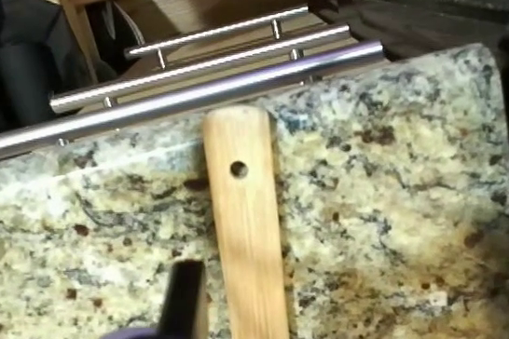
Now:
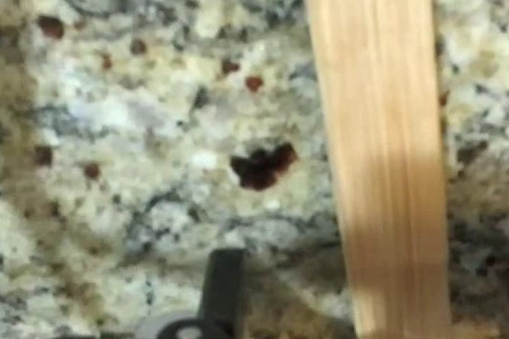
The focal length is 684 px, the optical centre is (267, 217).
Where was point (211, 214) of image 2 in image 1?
hidden
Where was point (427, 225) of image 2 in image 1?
out of view
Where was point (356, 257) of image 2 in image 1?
out of view
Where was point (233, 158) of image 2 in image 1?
hidden
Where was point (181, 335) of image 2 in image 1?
on the gripper
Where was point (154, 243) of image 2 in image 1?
out of view
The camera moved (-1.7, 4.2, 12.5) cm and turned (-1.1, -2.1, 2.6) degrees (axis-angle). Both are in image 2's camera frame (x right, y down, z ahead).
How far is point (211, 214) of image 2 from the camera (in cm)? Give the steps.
Match in image 1: hidden, so can't triangulate
Estimated depth ≈ 15.5 cm
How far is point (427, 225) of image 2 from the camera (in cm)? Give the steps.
Match in image 1: out of view, so can't triangulate
Estimated depth ≈ 14.6 cm
